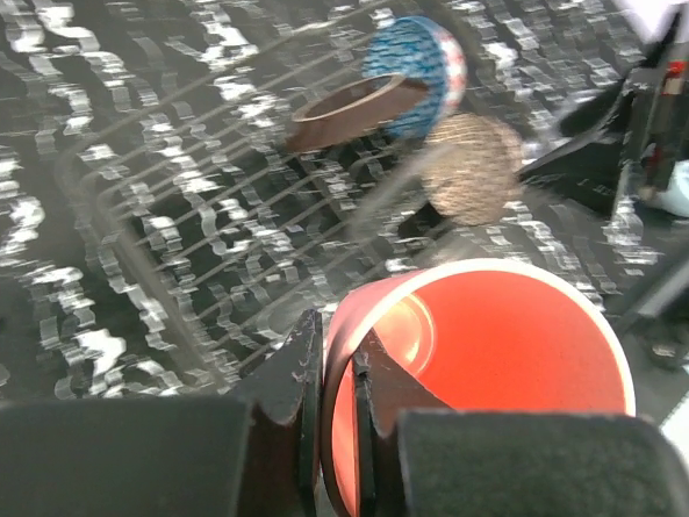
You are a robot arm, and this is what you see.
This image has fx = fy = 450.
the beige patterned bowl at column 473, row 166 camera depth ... 49 cm
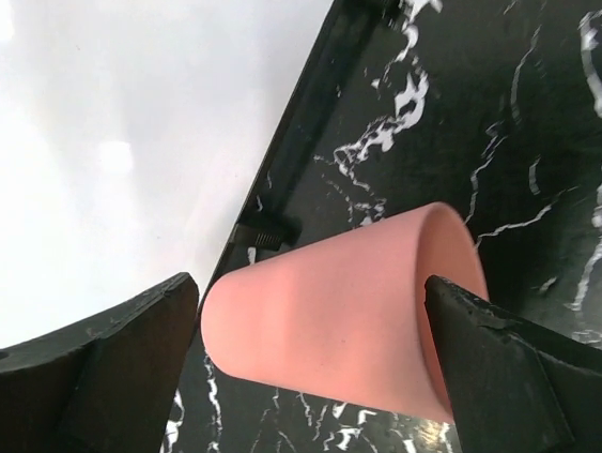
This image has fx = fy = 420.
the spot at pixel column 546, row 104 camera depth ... 18 cm
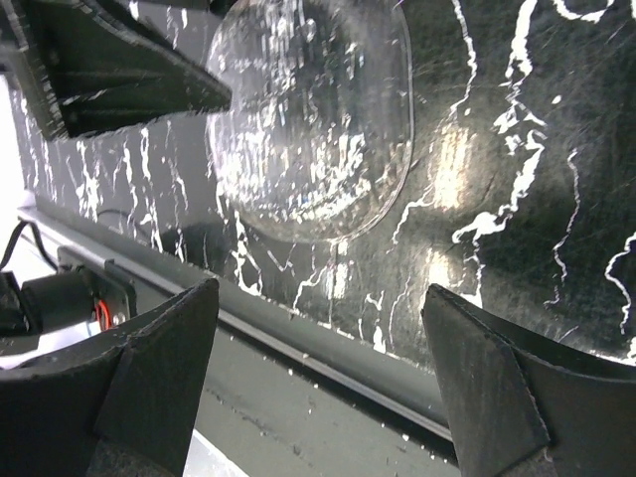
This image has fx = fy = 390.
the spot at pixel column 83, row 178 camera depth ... 43 cm
